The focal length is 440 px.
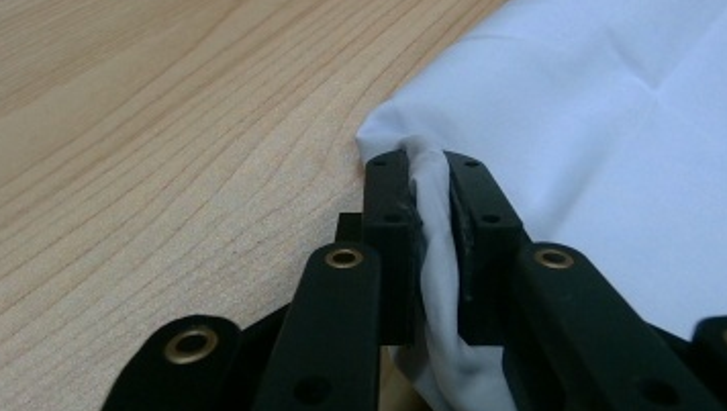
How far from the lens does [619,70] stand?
11.6 cm

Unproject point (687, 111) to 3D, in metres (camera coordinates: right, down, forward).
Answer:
(0.089, -0.026, 0.116)

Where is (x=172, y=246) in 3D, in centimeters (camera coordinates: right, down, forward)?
(-4.6, 1.0, 10.8)

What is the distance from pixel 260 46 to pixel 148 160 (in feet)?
0.164

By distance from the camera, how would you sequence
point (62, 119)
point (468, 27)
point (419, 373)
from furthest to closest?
point (468, 27) > point (62, 119) > point (419, 373)

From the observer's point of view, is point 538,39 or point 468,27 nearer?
point 538,39

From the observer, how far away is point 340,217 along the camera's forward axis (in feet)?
0.314

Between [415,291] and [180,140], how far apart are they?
0.080 meters

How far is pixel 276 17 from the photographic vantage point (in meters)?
0.146

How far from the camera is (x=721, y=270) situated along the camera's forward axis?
0.093 metres

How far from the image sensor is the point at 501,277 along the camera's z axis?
0.074 meters

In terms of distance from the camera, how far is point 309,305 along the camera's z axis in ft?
0.205

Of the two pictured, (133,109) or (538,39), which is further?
(133,109)

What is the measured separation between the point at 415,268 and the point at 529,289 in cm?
2.2

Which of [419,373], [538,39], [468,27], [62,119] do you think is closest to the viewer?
[419,373]

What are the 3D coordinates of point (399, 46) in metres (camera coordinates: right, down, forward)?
(0.012, -0.052, 0.141)

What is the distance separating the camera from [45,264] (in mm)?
106

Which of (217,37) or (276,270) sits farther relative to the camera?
(217,37)

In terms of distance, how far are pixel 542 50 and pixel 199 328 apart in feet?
0.314

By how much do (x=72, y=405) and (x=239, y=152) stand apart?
6.6 cm

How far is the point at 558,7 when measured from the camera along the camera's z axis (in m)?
0.110

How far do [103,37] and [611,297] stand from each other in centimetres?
15.5

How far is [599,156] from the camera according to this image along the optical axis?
104 mm
